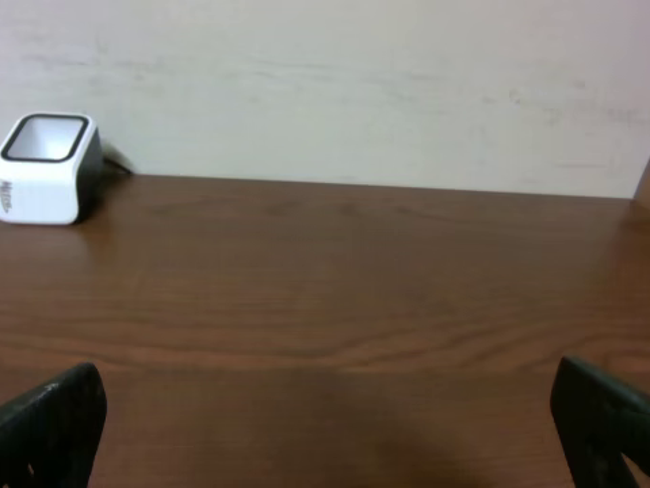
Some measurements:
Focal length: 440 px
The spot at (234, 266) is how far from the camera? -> around 16.6 inches
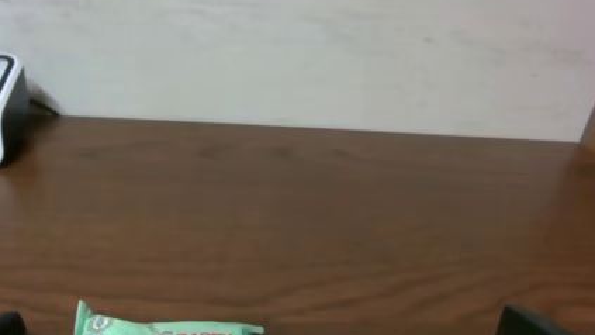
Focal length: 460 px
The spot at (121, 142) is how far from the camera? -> around 20.4 inches
